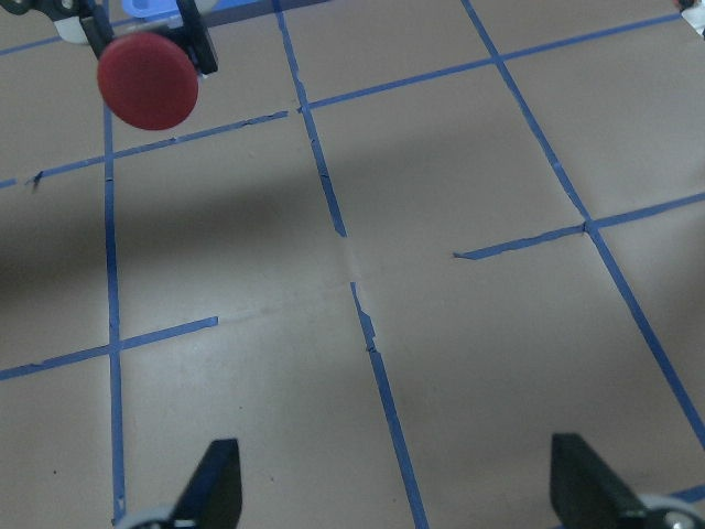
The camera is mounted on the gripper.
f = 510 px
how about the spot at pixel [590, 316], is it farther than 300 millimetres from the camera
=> yes
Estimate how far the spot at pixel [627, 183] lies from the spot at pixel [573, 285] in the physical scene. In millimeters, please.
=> about 134 millimetres
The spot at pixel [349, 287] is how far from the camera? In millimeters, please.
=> about 495 millimetres
